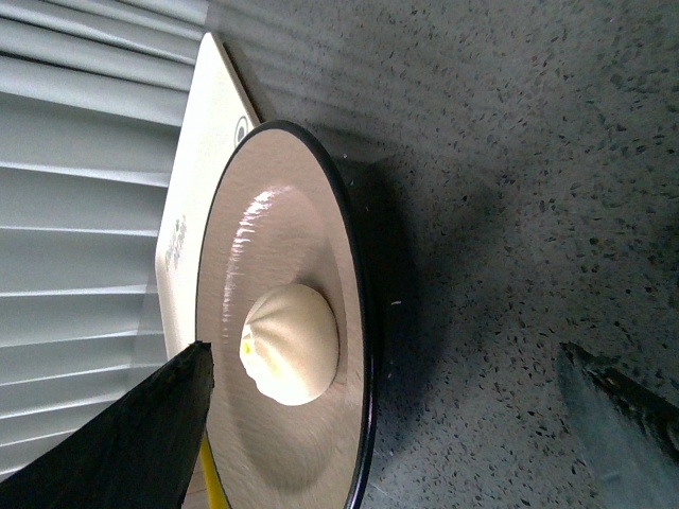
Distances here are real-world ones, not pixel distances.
Quick check: how far is the spot at (638, 404) from the spot at (523, 485)? Use a full sentence. As the crow flies, the spot at (638, 404) to the spot at (523, 485) is 8.3 centimetres.
Estimate the true distance between the spot at (68, 418) and the spot at (379, 119). Use a full sentence. The estimated distance from the spot at (379, 119) to the spot at (68, 418) is 123.6 centimetres.
How far does the spot at (286, 397) lie from the point of view of this shot? Use a full sentence. Seen from the camera, the spot at (286, 397) lies at a depth of 19.5 centimetres.
